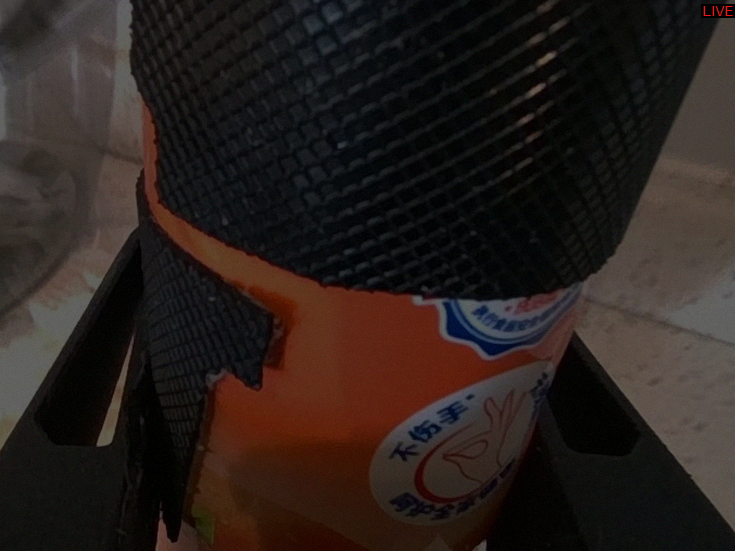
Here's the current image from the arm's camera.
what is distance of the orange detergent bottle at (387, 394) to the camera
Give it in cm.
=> around 7.4cm
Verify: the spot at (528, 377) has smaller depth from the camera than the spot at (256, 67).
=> no
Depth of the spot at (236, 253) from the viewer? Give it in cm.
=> around 7.0cm
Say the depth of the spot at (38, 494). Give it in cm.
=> around 7.5cm
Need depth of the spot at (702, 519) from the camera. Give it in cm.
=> around 8.6cm
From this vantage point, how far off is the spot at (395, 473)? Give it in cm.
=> around 8.1cm
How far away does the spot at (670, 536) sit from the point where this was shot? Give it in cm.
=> around 8.3cm
